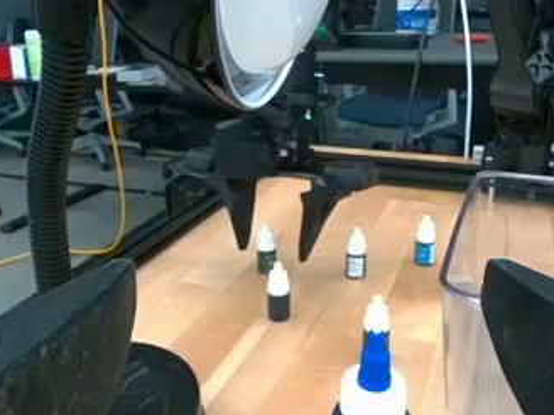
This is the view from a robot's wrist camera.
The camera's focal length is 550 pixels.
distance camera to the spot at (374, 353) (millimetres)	219
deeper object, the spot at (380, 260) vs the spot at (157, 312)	spot at (380, 260)
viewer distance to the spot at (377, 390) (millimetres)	220
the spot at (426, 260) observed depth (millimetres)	537
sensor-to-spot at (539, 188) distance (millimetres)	470
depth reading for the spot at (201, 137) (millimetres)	2639
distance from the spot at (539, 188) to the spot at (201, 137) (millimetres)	2271
